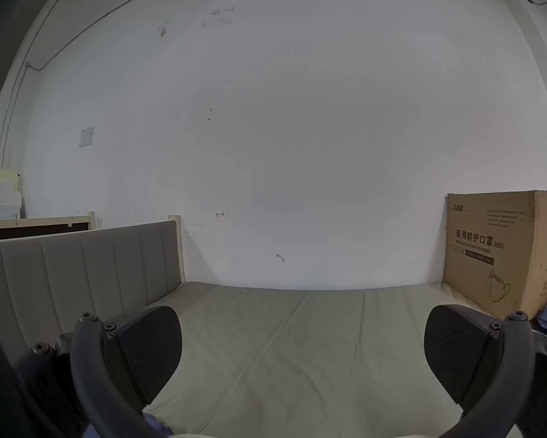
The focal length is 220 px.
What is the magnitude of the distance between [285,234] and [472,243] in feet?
3.073

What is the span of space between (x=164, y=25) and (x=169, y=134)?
108.3 centimetres

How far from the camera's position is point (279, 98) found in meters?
1.091

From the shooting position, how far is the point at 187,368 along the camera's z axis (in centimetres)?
51.2

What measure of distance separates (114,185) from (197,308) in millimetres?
1124

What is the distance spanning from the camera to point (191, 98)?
46.94 inches

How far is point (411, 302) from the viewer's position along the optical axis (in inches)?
32.14

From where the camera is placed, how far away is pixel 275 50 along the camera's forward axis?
107.0cm

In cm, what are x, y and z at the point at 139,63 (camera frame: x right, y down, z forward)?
(-113.3, -118.3, 126.9)

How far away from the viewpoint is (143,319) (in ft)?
0.242

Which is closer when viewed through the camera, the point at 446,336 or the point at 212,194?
the point at 446,336

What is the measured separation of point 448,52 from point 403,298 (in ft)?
5.129

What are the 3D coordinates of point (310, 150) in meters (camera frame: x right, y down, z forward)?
(0.187, -0.354, 1.083)

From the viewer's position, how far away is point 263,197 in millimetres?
1149

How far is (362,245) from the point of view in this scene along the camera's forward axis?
3.516 ft

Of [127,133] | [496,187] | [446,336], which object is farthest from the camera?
[127,133]

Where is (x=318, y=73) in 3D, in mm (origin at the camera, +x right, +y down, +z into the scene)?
(230, -816, 1036)

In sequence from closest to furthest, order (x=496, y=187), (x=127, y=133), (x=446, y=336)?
(x=446, y=336)
(x=496, y=187)
(x=127, y=133)

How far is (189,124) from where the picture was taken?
1204 millimetres

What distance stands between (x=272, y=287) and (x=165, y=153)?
101.9 cm

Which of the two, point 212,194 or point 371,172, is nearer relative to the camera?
point 371,172

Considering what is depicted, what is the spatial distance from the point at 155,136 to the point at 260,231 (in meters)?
0.931

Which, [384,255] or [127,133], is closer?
[384,255]
